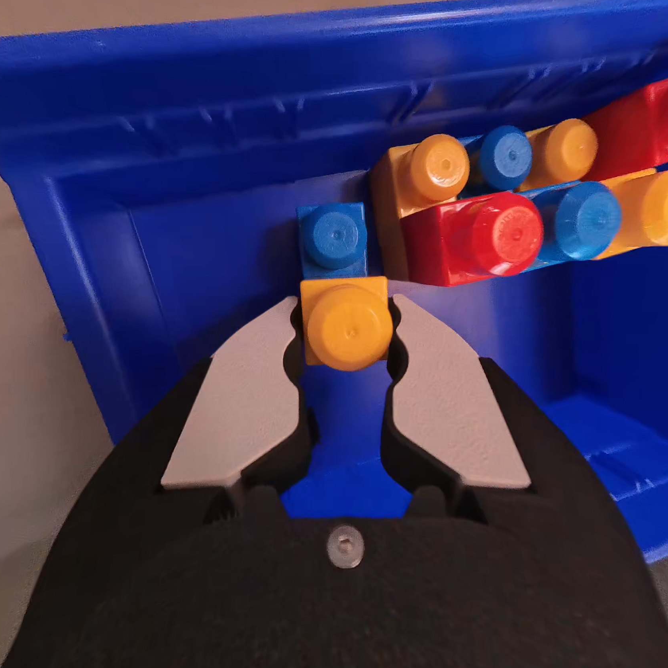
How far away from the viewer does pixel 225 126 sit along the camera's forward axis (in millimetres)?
109

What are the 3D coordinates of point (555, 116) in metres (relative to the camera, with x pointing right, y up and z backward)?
(0.110, 0.108, -0.150)

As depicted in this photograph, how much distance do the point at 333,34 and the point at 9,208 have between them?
0.179 meters

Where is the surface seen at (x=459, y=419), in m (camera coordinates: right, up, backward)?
(0.030, -0.020, -0.075)

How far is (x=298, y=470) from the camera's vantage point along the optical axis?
0.252 feet

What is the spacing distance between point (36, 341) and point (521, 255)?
23.2 centimetres

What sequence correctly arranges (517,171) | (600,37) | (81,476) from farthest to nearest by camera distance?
(81,476) → (517,171) → (600,37)

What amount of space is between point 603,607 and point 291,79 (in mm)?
133

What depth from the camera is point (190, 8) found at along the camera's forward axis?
15.4 centimetres

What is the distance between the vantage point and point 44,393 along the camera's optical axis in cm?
18.3

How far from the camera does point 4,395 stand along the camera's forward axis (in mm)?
180

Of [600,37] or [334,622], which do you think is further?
[600,37]

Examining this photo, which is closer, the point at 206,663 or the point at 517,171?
the point at 206,663

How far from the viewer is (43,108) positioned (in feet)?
0.278

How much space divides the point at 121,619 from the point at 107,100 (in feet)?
0.372

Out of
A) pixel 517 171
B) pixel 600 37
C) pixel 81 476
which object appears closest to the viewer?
pixel 600 37

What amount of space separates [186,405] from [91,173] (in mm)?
105

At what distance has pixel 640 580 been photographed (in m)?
0.049

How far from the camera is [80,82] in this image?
0.258ft

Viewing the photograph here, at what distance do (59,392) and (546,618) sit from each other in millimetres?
227

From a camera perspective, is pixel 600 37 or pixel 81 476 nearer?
pixel 600 37

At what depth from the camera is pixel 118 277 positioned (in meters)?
0.148

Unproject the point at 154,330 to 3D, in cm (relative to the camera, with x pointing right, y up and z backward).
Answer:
(-9.1, 0.2, -16.7)
